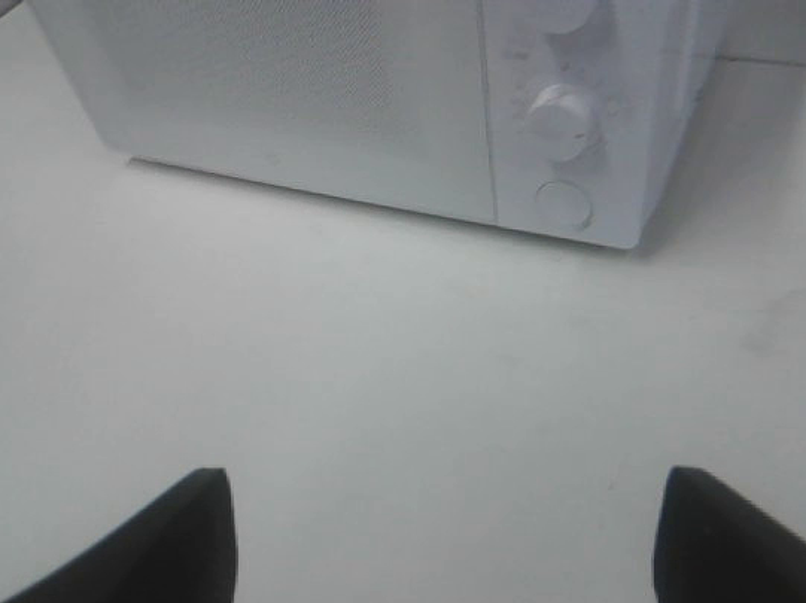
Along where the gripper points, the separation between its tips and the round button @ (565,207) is 351 millimetres.
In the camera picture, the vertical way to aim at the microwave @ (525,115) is up.
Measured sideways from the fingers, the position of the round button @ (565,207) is 84 millimetres to the right.
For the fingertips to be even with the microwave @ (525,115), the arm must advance 332 millimetres.
